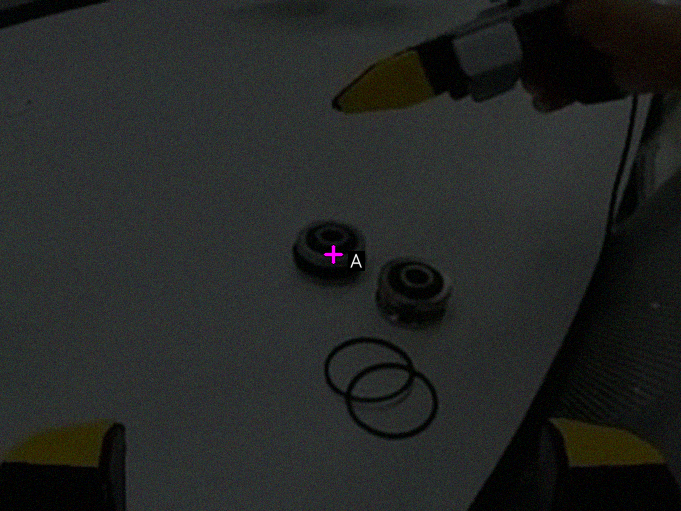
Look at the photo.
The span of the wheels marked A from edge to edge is 1.7 inches.
